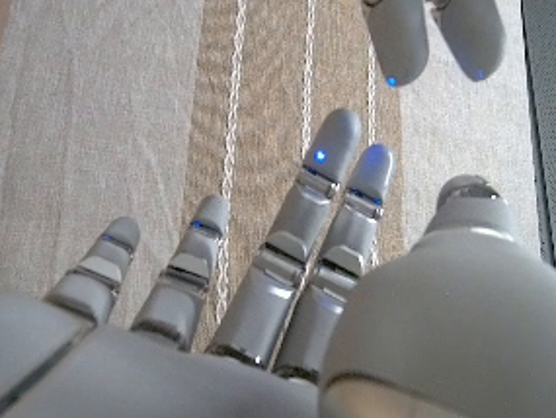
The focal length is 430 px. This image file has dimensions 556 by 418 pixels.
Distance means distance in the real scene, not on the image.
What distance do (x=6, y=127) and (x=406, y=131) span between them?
53.9cm

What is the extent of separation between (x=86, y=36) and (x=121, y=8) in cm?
6.1

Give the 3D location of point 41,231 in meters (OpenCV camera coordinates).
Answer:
(-0.258, 0.025, 0.483)

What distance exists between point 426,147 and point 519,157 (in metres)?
0.199

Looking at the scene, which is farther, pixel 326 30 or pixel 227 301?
pixel 326 30

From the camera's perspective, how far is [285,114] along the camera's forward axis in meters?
0.625

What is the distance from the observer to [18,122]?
20.18 inches

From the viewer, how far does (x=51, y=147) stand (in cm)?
51.4

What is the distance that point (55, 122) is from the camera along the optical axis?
20.65 inches

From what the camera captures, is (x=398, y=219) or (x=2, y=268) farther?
(x=398, y=219)

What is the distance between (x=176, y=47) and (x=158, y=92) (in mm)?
69

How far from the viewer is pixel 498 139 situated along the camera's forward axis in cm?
75.0

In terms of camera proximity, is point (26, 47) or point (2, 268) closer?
point (2, 268)

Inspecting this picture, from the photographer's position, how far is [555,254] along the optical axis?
1.379m

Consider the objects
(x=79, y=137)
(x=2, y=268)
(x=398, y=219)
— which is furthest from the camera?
(x=398, y=219)

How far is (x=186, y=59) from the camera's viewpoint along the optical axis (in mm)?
603

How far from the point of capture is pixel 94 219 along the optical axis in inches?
19.79

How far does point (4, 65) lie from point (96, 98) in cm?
10.2

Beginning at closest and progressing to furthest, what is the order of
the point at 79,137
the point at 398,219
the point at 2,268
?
1. the point at 2,268
2. the point at 79,137
3. the point at 398,219

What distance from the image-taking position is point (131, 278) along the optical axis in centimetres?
49.2

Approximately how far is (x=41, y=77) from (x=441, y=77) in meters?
0.598

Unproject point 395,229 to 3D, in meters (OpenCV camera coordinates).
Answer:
(0.172, 0.030, 0.626)

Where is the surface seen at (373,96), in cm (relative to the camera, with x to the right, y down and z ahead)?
(15.0, -15.8, 68.6)
